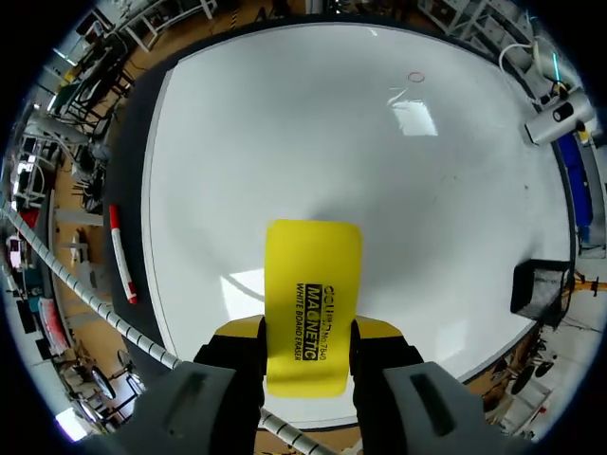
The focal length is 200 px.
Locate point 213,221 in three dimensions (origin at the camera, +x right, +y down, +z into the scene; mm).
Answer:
(-93, -11, 180)

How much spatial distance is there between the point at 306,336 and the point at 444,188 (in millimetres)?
195

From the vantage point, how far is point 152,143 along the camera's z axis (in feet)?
0.62

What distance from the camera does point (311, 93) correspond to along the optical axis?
0.19m

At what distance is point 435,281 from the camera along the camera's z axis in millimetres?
169

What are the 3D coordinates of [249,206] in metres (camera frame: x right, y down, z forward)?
(-0.055, -0.024, 0.180)

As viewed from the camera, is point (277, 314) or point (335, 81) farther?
point (335, 81)

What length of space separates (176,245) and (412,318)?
255mm

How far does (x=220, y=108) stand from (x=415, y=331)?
1.087 ft

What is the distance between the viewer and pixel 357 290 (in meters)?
0.10

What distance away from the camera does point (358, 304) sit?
17.1 centimetres

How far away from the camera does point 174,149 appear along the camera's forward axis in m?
0.19

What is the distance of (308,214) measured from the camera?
0.582 ft

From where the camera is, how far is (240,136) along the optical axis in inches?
7.28

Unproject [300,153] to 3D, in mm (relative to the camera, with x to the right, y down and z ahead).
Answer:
(-8, -76, 181)

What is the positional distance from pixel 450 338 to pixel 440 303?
0.06 m

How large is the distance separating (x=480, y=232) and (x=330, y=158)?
19.4cm

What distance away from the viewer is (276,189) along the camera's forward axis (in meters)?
0.18

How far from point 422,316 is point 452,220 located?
0.345 feet
